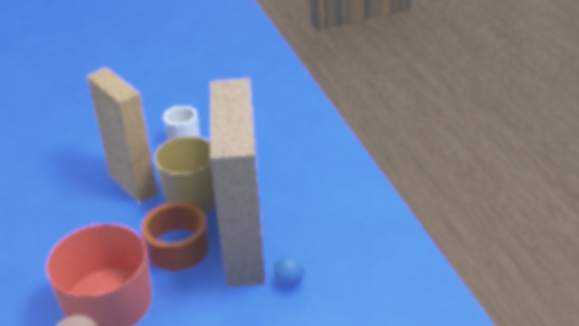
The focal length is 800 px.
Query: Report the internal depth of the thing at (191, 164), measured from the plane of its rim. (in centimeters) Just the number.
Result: 8.9
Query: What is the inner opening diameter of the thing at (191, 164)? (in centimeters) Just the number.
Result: 8.7
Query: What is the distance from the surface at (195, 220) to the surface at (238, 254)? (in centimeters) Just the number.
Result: 13.1
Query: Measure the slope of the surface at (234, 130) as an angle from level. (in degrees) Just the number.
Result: 0
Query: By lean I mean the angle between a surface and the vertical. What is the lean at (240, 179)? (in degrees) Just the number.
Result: 0
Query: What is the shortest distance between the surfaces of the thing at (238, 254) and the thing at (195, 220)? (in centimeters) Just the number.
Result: 2.4
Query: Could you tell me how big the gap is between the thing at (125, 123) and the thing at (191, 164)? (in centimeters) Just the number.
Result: 1.3
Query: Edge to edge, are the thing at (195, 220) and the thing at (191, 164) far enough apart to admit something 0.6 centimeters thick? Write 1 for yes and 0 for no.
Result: 1
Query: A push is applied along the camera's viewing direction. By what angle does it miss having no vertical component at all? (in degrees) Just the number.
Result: 39
